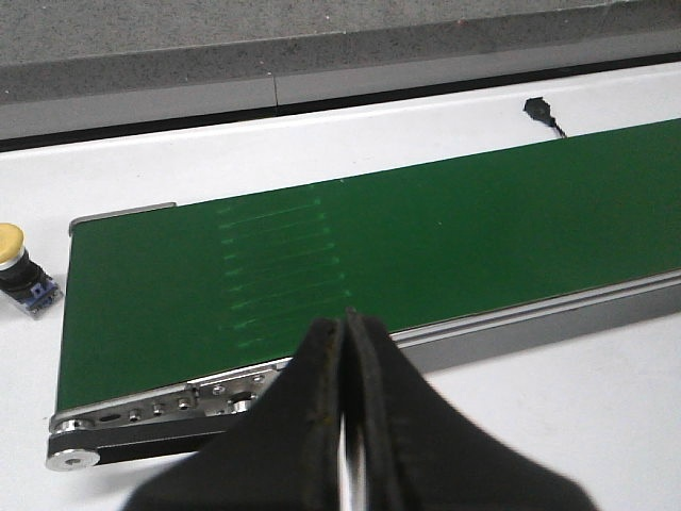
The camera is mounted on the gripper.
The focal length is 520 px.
How far is point 580,414 from me, looking through this camera? 38.3 cm
Which is closer: point 644,349, point 198,307? Point 198,307
Any idea how far point 543,450 is from point 396,400? 34.5 cm
distance from camera to point 396,400? 7.5 cm
is point 216,18 nearer to camera compared to point 543,450 No
How far away from the viewer does point 459,249 sit? 38.9 cm
